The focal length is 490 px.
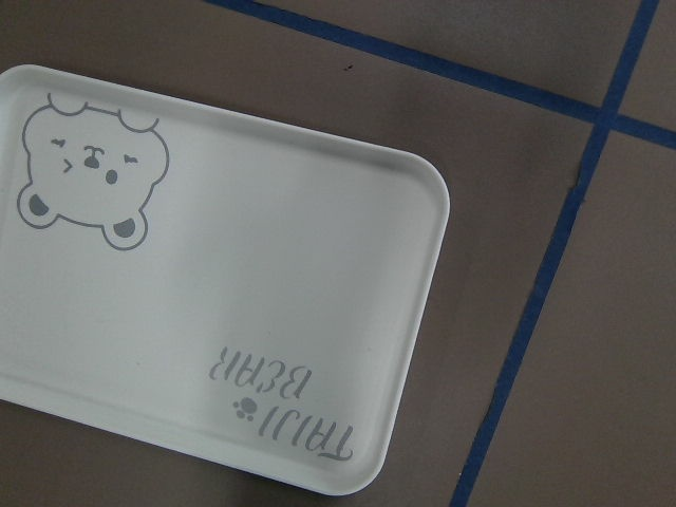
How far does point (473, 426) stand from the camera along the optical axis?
0.312 metres

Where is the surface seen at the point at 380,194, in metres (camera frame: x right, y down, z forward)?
(0.026, -0.036, 0.307)

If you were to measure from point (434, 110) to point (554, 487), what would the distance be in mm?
250

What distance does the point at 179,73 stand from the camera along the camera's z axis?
0.315 meters

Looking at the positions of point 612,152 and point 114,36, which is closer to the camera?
point 612,152

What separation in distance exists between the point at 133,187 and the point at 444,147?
203 mm

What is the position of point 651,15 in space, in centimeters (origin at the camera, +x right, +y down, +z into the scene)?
(18.5, -14.1, 28.8)

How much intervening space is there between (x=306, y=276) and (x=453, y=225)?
0.098 metres

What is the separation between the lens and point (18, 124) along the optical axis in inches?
12.77

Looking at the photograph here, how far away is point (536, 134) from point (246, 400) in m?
0.250

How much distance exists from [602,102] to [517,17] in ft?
0.240

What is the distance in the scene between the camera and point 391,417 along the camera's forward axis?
0.309 m

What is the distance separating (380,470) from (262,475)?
77 mm

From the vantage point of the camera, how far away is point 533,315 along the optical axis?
30.5 centimetres

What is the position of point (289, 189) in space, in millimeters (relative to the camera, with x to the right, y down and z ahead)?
(-32, -40, 312)

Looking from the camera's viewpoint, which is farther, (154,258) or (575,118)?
(154,258)

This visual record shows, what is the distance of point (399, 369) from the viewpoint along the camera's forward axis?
31.1 centimetres

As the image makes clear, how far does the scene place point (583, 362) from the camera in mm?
304

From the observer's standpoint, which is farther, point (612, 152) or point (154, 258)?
point (154, 258)

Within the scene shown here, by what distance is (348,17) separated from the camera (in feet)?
0.998

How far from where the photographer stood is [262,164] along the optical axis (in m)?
0.313
